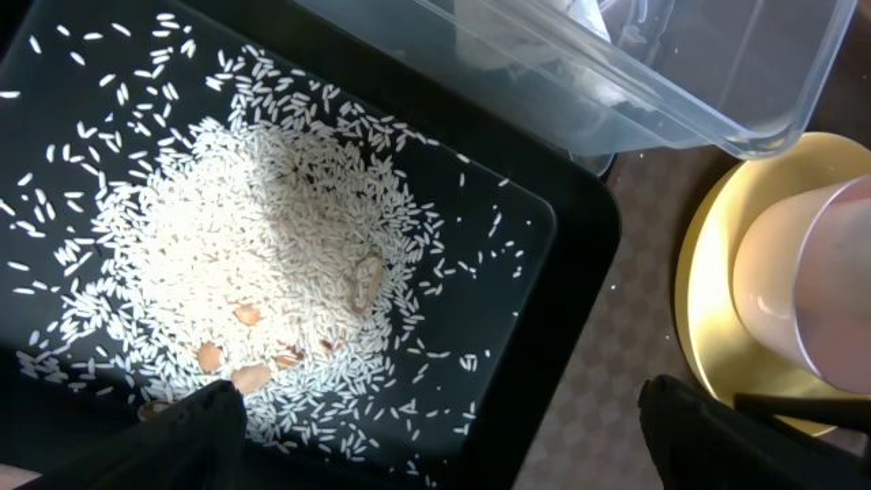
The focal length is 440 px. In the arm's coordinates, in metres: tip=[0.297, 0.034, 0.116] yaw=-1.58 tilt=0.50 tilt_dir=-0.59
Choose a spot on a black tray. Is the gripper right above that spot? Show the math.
Black tray: pixel (351, 67)
Going straight down, the gripper lands at: (364, 306)
Error right in the picture ≈ -0.008 m
Error up in the picture ≈ 0.106 m
Picture right, in the arm's axes = (cos(yaw), sin(yaw)) = (cos(-1.58), sin(-1.58)) = (-0.009, -1.000)
Picture up, in the arm's axes = (-sin(yaw), cos(yaw)) = (1.000, -0.009)
Move = error right · picture right + error up · picture up = -0.008 · (-0.009, -1.000) + 0.106 · (1.000, -0.009) = (0.106, 0.007) m
Goal = tip + move = (0.297, 0.034) + (0.106, 0.007) = (0.403, 0.041) m
Distance to move = √(0.106² + 0.007²) = 0.106 m
Lined up (within 0.02 m)? 0.106 ≥ 0.02, so no
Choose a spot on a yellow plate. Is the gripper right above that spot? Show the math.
Yellow plate: pixel (736, 366)
Going straight down, the gripper lands at: (364, 306)
Error right in the picture ≈ 0.228 m
Error up in the picture ≈ -0.048 m
Picture right, in the arm's axes = (cos(yaw), sin(yaw)) = (cos(-1.58), sin(-1.58)) = (-0.009, -1.000)
Picture up, in the arm's axes = (-sin(yaw), cos(yaw)) = (1.000, -0.009)
Move = error right · picture right + error up · picture up = 0.228 · (-0.009, -1.000) + (-0.048) · (1.000, -0.009) = (-0.050, -0.228) m
Goal = tip + move = (0.297, 0.034) + (-0.050, -0.228) = (0.247, -0.194) m
Distance to move = √((-0.050)² + (-0.228)²) = 0.233 m
Lined up (within 0.02 m)? 0.233 ≥ 0.02, so no
